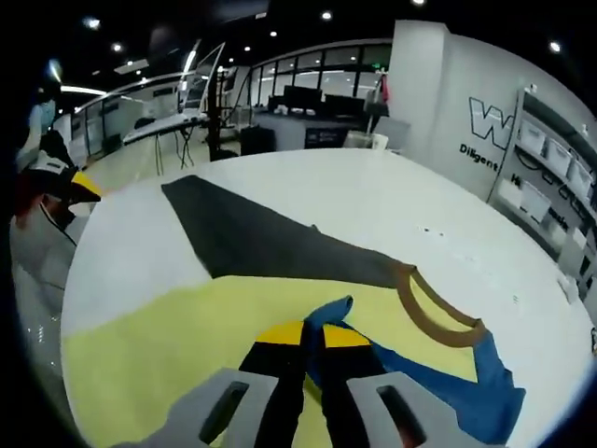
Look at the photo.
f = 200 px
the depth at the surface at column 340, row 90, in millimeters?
About 3166 millimeters
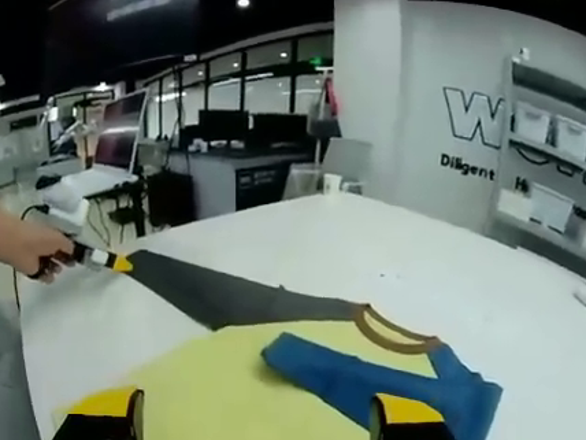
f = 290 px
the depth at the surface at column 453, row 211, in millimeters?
About 2393 millimeters
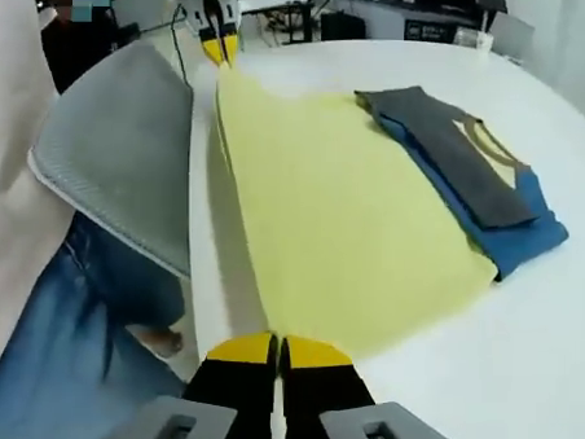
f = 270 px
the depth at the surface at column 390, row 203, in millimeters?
About 264 millimeters
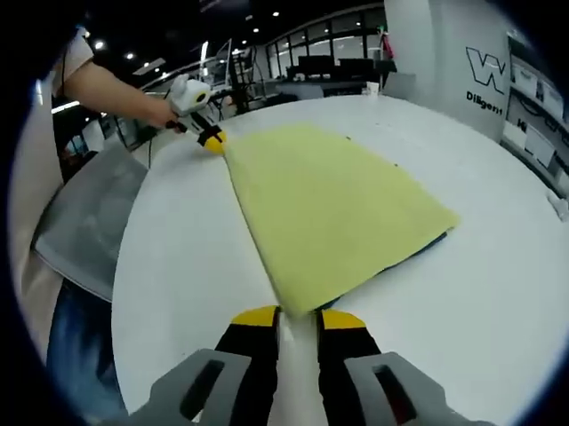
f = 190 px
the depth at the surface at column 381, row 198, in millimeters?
About 195 millimeters
